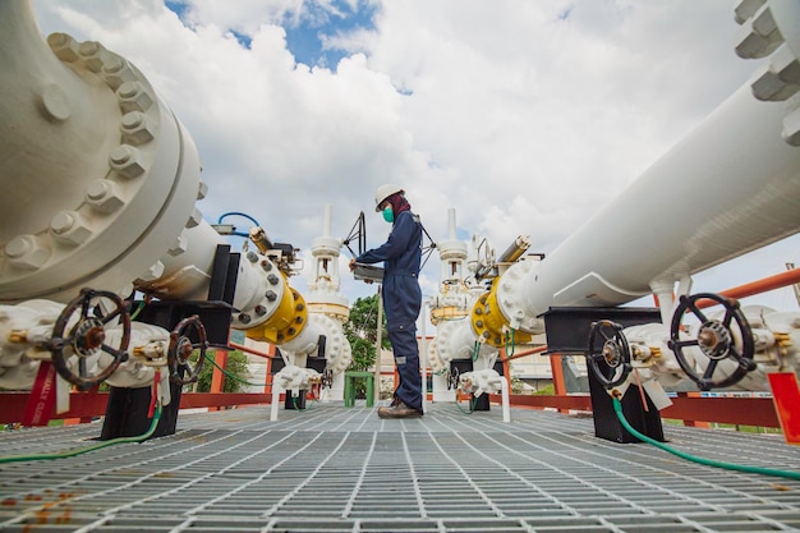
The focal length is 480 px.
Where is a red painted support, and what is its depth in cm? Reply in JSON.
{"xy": [219, 373], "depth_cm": 473.0}
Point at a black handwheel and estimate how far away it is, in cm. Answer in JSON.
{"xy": [90, 335], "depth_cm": 138.8}
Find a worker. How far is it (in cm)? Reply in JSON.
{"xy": [399, 297], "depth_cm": 361.7}
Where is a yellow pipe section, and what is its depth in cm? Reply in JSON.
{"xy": [283, 318], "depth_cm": 364.7}
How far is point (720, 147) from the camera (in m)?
1.618
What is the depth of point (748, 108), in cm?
153.5
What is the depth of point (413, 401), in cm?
349.8
